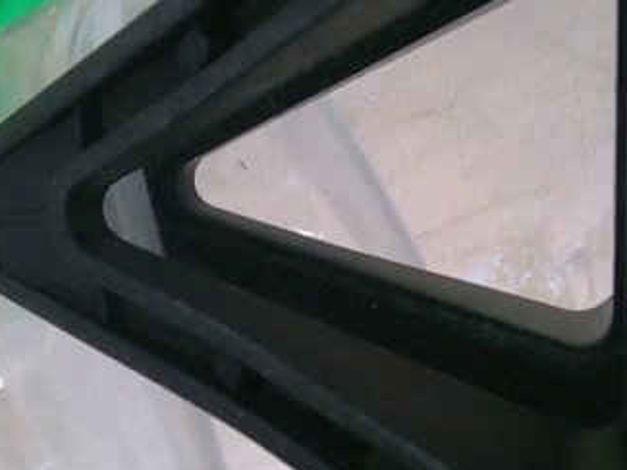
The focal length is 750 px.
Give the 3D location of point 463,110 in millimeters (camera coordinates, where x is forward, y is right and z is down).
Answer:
(335, 63, -52)

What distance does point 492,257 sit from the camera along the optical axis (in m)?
0.331

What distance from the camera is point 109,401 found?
0.271 metres

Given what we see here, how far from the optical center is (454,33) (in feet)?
1.106

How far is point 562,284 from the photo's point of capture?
1.114 ft

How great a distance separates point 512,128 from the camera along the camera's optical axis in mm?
341

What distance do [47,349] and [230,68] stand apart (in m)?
0.220

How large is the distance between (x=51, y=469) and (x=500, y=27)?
26.3cm

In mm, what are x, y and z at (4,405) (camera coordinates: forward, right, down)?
(265, -115, 63)

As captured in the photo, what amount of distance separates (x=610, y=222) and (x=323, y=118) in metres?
0.138

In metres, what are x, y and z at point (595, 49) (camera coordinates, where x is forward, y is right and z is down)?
(0.358, 0.124, -0.082)

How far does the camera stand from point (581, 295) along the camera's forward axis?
34.2 cm

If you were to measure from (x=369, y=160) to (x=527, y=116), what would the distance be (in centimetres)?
7.6

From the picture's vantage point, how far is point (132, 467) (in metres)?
0.271

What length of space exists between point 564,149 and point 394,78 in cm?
8.3

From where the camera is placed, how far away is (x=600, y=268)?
345 millimetres

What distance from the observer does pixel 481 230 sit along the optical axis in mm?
331
